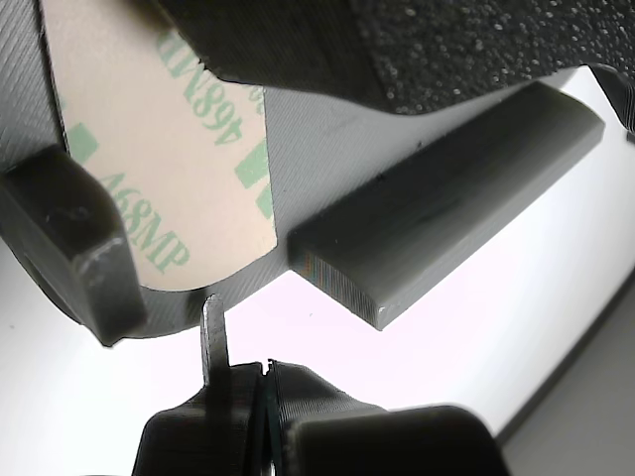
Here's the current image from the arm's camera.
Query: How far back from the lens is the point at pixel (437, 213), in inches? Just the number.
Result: 4.9
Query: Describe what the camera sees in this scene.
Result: A close-up view shows a dark grey, finely ridged part with raised blocks, resting against a bright white background. A tan patch with green printing is stuck to it. Dark, partly blurred gripper pieces show at the edges of the view.
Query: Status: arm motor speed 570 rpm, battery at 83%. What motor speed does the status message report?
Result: 570 rpm
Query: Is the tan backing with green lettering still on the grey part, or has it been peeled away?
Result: The tan backing is still on the grey part.
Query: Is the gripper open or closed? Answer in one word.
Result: Open
